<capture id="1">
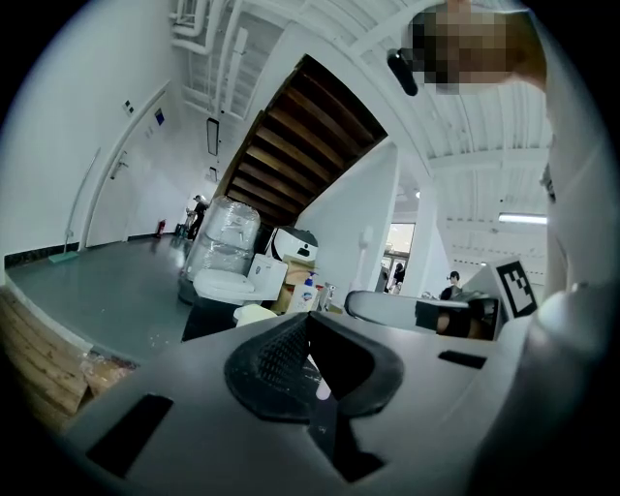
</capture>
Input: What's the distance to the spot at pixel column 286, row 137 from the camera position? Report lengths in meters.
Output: 1.59 metres
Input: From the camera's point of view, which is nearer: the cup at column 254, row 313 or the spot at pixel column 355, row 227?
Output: The cup at column 254, row 313
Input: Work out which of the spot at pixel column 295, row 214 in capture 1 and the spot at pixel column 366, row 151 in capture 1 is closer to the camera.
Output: The spot at pixel column 366, row 151 in capture 1
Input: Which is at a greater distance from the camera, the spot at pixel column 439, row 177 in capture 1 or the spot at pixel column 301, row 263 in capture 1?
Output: The spot at pixel column 439, row 177 in capture 1
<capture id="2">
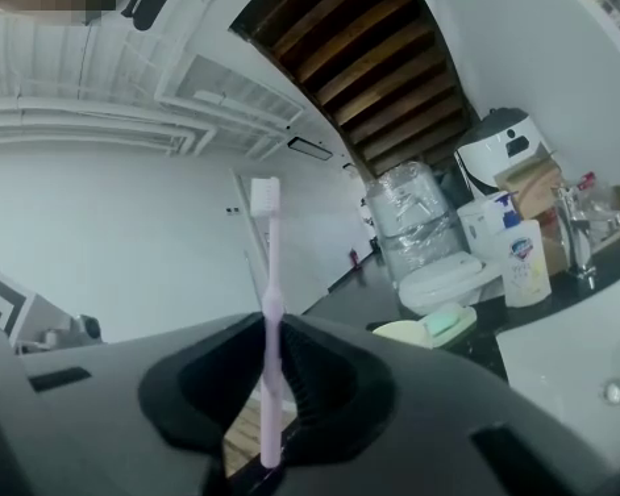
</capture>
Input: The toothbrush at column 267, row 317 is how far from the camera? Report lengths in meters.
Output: 0.10 metres
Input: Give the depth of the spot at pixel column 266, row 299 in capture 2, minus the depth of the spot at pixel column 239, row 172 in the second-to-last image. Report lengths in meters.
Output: -1.86 metres
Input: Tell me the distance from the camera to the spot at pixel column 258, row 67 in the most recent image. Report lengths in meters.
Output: 1.26 metres
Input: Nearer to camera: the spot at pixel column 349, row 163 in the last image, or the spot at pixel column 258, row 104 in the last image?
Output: The spot at pixel column 258, row 104 in the last image
